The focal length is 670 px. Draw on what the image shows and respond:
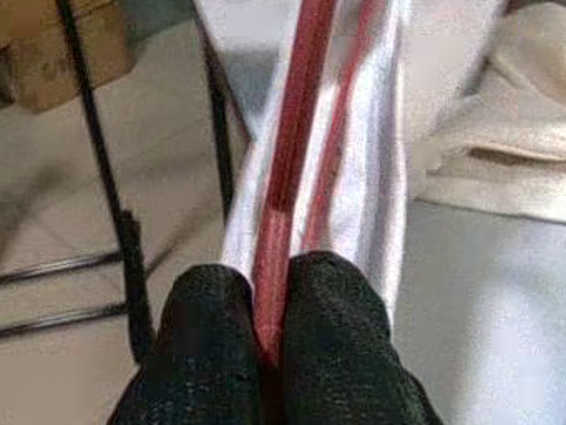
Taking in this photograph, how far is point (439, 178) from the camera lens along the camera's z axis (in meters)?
0.244

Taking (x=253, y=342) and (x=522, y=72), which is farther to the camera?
(x=522, y=72)

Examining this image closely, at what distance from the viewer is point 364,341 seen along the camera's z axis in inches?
2.93

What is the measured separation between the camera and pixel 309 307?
0.267ft

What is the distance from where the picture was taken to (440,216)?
227 mm

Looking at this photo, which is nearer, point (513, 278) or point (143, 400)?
point (143, 400)

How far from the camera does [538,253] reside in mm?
211

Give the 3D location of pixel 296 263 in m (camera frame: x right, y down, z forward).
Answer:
(0.002, 0.007, 0.093)

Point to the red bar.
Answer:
(314, 58)

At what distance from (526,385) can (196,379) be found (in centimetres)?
13.0

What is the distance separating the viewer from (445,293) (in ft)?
0.649

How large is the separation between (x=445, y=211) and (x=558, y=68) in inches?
3.53

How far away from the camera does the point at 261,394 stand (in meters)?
0.071

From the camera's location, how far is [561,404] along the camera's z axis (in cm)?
17.0

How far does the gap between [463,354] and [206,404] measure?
13.1 centimetres

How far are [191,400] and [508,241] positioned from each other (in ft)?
0.560

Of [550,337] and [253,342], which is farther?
[550,337]

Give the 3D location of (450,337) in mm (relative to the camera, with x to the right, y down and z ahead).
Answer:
(44, 34, 185)
